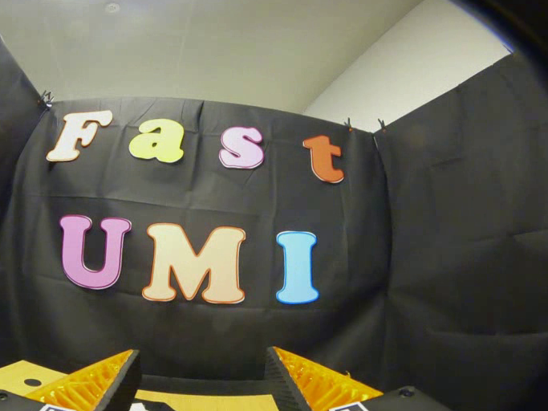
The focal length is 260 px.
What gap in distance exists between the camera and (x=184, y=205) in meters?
0.96

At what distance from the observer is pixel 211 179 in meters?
1.04

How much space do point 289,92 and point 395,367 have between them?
262.2 cm

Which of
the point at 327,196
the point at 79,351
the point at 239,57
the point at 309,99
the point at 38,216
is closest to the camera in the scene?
the point at 79,351

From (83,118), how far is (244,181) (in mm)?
856

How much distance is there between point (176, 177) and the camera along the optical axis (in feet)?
3.28

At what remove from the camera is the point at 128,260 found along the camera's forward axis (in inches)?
31.67

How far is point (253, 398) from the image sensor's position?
58.2 centimetres

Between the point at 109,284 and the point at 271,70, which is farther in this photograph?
the point at 271,70

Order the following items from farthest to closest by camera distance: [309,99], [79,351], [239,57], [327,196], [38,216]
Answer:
[309,99], [239,57], [327,196], [38,216], [79,351]

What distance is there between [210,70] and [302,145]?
1461 millimetres

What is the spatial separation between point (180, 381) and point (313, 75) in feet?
8.92

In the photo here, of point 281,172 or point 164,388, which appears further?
point 281,172

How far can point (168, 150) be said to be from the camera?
1043 millimetres

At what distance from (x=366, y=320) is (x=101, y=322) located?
3.476ft

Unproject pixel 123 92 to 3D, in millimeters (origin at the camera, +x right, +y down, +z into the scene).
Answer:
(-1319, -1347, 2085)

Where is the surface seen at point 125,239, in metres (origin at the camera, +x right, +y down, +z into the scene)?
(-0.527, 0.125, 0.833)

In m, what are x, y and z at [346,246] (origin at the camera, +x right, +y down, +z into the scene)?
(0.309, 0.179, 1.075)

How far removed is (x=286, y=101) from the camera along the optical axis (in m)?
2.62

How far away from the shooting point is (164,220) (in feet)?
2.98

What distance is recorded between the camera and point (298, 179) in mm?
1150

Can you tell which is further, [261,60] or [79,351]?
[261,60]

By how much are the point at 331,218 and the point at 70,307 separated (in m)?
1.11
